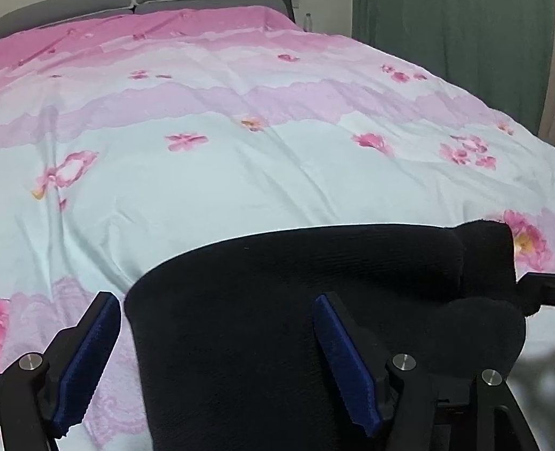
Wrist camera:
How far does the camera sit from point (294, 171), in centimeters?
35.4 cm
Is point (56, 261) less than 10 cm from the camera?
no
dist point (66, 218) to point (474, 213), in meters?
0.423 m
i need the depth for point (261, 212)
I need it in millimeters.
301 mm
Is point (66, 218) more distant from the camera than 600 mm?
no
